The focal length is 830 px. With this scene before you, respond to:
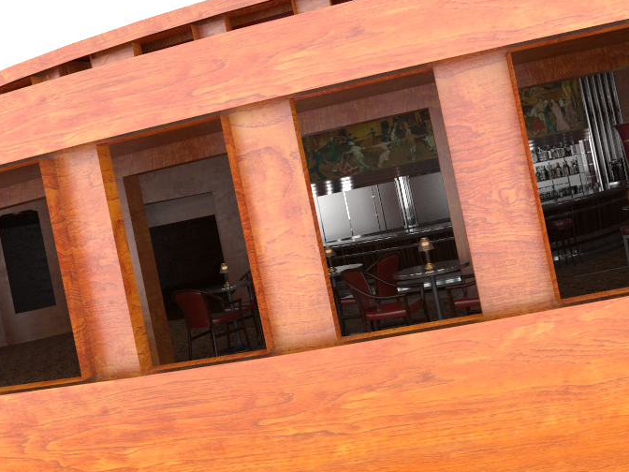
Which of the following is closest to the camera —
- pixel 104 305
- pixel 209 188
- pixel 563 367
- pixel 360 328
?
pixel 563 367

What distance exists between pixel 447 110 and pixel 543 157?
12825 mm

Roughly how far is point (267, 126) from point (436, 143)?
2.64 m

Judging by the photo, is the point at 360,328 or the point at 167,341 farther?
the point at 360,328

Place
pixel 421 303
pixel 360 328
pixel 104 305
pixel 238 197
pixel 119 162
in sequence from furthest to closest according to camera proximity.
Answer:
pixel 360 328 → pixel 119 162 → pixel 421 303 → pixel 104 305 → pixel 238 197

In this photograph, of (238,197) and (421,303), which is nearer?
(238,197)

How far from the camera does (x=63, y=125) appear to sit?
5.07 metres

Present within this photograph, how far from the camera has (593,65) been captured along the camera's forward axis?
713cm

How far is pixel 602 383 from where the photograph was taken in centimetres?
459

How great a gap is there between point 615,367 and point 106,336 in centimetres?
308

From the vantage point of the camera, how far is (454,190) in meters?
7.26

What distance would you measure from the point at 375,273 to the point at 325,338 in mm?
2995

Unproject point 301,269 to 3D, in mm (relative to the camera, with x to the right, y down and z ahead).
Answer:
(-77, 199, 5003)

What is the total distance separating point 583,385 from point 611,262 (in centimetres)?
908

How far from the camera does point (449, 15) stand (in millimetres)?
4548

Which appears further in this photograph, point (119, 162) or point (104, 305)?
point (119, 162)

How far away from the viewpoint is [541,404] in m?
4.63

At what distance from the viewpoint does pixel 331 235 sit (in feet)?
55.5

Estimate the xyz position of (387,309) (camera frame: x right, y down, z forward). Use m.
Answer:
(0.61, 0.61, 6.92)

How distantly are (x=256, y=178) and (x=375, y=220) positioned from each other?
12.0 metres

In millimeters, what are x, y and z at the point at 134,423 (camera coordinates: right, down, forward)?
(-1107, 1151, 5116)

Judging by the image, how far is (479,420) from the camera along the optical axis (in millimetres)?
4674

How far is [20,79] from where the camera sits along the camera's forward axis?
8.94m
